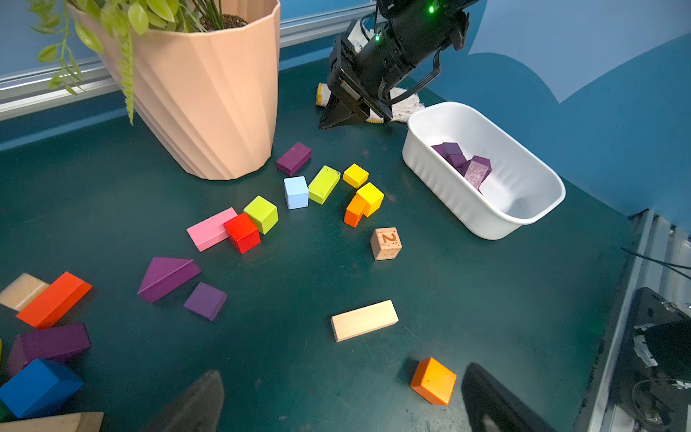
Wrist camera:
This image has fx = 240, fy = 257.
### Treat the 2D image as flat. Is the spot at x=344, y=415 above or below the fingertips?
The spot at x=344, y=415 appears below the fingertips in the 2D image.

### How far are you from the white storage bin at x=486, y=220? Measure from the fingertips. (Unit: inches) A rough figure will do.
The fingertips are 13 in from the white storage bin at x=486, y=220.

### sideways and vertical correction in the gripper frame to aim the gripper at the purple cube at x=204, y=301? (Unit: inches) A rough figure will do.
Aligning the claw with the purple cube at x=204, y=301 in the gripper frame takes 6 in left and 3 in down.

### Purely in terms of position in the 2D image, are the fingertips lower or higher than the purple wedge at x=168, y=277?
In the 2D image, the fingertips appear lower than the purple wedge at x=168, y=277.

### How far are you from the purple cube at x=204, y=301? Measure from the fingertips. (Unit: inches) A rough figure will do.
The fingertips are 8 in from the purple cube at x=204, y=301.

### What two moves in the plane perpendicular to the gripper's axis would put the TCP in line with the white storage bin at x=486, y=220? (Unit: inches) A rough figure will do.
To center the white storage bin at x=486, y=220 on the tool axis, the gripper moves 8 in right and 2 in down.

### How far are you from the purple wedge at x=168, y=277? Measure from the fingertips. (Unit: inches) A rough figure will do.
The fingertips are 9 in from the purple wedge at x=168, y=277.

